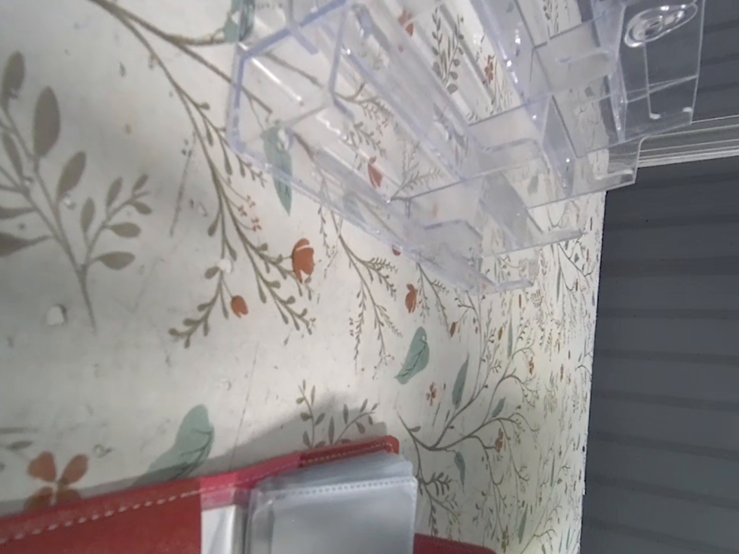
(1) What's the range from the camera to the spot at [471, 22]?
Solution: Approximately 0.281 m
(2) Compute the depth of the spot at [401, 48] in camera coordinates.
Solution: Approximately 0.209 m
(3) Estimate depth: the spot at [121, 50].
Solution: Approximately 0.105 m
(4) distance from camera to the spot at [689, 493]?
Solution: Approximately 0.661 m
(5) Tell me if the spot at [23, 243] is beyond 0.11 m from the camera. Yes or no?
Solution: No
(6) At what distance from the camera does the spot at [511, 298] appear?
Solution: Approximately 0.358 m
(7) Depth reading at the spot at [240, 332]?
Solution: Approximately 0.132 m
